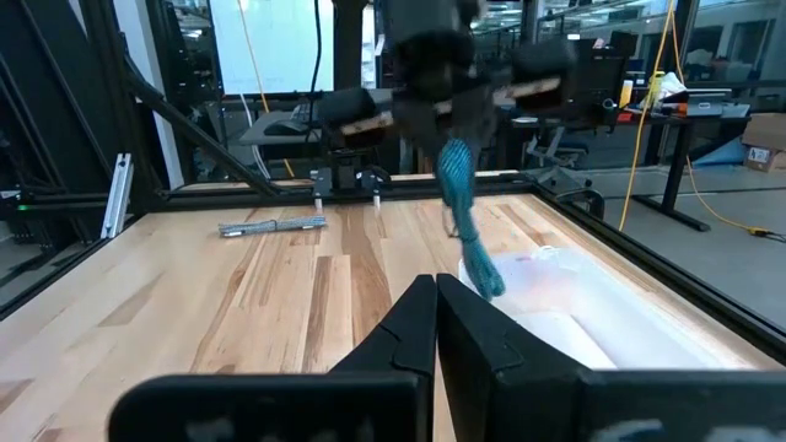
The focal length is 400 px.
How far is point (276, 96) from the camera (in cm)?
277.0
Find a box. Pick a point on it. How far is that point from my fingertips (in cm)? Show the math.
Where the fingertips would meet: pixel (438, 288), depth ≈ 10.9 cm
Box: pixel (765, 130), depth ≈ 357.8 cm
Ahead = object depth - fingertip depth = 357.8 - 10.9 = 346.9 cm
Right of the fingertips ≈ 332.8 cm
Down from the fingertips ≈ -84.0 cm
Distance = √(ahead² + right² + down²) = √(346.9² + 332.8² + (-84.0)²) = 488.0 cm
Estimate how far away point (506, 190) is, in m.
0.782
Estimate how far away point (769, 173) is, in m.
3.623
